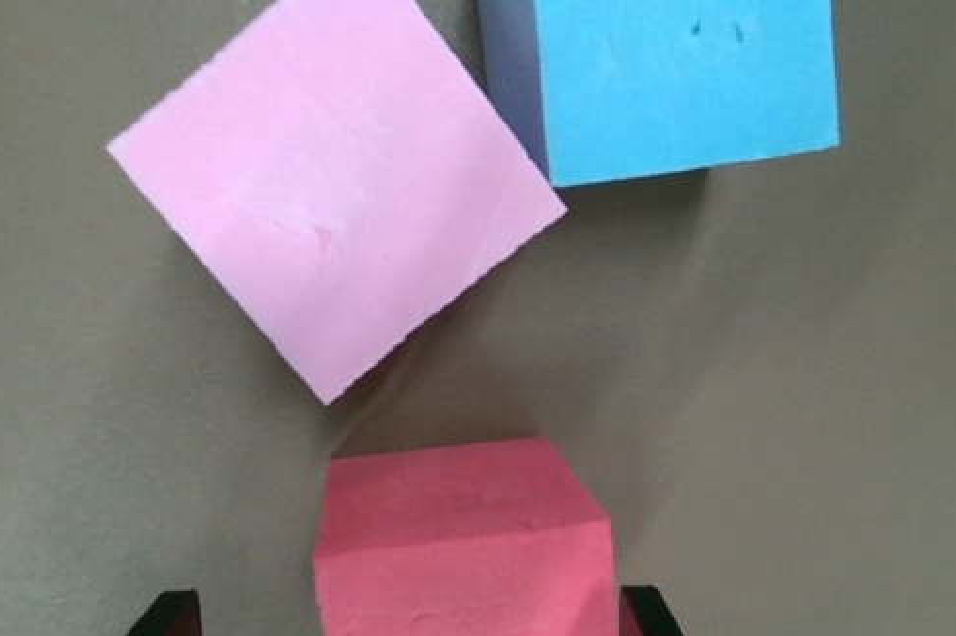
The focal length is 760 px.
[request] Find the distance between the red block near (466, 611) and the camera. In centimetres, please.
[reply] Approximately 15.7cm
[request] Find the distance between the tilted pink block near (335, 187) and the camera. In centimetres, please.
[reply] Approximately 13.8cm
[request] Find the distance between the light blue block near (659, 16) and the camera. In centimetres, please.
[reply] Approximately 13.9cm
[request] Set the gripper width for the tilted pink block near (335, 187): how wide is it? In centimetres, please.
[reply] Approximately 5.9cm
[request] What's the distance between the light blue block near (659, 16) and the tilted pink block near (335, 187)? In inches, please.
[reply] Approximately 2.7in
